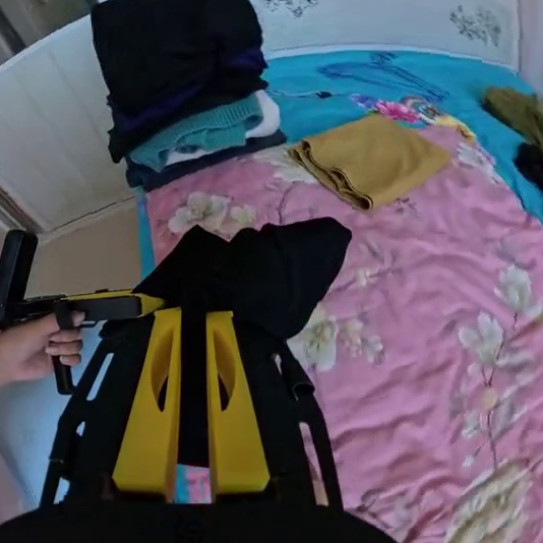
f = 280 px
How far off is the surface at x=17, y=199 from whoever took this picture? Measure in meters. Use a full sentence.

From the viewpoint of this photo, the surface at x=17, y=199 is 1.225 m away.

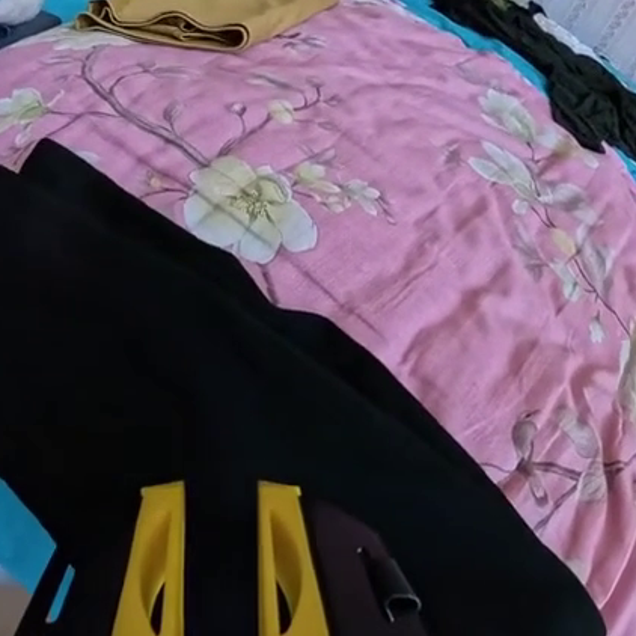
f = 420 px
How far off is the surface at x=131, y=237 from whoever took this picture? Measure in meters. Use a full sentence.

From the viewpoint of this photo, the surface at x=131, y=237 is 0.264 m away.

